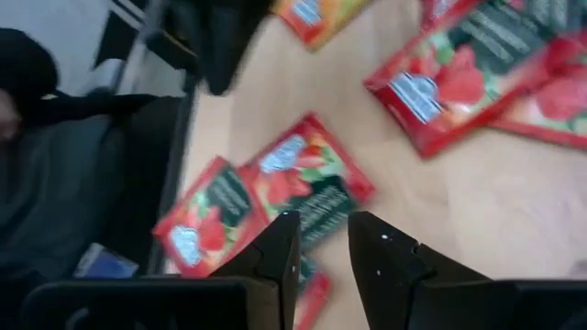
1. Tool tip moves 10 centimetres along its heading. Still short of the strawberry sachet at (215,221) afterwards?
nope
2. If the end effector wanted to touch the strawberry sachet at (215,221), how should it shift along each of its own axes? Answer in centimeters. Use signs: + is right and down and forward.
(-6.6, 5.2, 8.4)
